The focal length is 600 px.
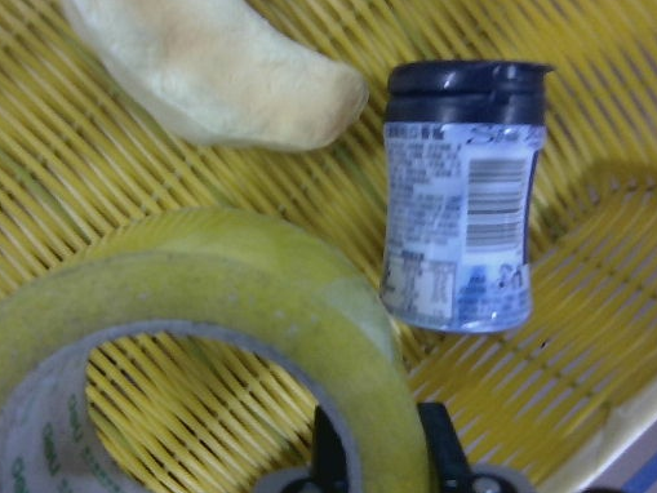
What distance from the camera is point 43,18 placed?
0.20 m

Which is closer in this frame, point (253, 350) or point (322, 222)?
point (253, 350)

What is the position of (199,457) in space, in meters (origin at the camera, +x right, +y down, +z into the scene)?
(-0.049, 0.080, 0.230)

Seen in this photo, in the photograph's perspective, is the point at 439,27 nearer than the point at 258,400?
Yes

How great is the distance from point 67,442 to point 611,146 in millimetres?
197

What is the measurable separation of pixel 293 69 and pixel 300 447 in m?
0.14

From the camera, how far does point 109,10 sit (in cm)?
15.6

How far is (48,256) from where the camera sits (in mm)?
210

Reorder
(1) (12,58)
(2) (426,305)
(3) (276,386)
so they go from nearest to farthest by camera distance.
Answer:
(2) (426,305) < (1) (12,58) < (3) (276,386)

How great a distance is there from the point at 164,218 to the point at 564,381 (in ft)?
0.43

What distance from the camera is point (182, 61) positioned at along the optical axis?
0.540 ft

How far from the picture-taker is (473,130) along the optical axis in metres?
0.16

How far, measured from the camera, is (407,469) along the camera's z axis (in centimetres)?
12.9

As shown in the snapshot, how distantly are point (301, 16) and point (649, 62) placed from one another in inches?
4.36

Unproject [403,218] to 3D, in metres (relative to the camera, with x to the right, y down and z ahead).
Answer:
(0.022, -0.008, 0.180)

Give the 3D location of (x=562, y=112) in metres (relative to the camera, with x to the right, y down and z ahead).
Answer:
(0.083, -0.047, 0.210)

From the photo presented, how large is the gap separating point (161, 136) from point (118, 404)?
101 millimetres

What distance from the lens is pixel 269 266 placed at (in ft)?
0.40

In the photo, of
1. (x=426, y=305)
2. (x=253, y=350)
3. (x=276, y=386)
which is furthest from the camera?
(x=276, y=386)

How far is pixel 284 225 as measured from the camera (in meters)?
0.16

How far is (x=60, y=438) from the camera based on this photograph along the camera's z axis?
0.535 ft

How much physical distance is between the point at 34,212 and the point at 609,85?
19.8 centimetres
